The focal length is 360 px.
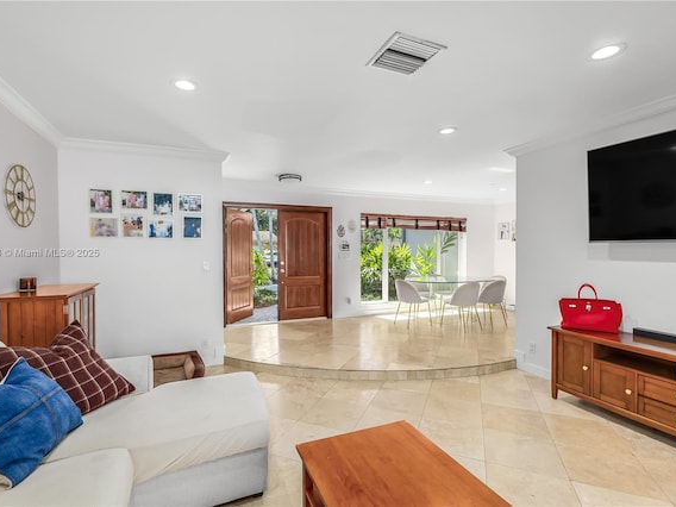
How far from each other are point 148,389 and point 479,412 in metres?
2.53

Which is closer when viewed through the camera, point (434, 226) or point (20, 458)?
point (20, 458)

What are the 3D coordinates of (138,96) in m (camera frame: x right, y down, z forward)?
(-1.42, -1.12, 2.49)

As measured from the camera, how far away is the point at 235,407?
1.99 metres

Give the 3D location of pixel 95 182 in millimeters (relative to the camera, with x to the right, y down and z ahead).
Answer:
(-2434, -710, 3496)

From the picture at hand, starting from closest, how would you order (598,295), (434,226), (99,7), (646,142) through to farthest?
(99,7), (646,142), (598,295), (434,226)

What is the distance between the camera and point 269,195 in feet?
19.4

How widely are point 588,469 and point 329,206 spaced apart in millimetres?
5003

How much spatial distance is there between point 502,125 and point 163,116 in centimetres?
289

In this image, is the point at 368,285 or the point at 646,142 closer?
the point at 646,142

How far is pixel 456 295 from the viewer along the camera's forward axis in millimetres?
5394

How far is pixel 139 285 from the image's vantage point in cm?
367

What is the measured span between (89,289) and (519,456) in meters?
3.50

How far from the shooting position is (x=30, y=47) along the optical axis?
1.87 meters

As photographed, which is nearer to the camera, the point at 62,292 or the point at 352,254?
the point at 62,292

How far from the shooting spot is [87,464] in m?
1.44

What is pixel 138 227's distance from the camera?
366 cm

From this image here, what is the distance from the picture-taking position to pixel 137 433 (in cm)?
170

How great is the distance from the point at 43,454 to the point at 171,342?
7.87ft

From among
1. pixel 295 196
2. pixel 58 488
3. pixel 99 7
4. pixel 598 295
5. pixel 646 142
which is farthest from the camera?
pixel 295 196

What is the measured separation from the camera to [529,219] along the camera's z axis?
383 centimetres

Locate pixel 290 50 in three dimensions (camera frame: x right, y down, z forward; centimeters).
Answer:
(-26, -112, 195)

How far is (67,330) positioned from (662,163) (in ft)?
13.9
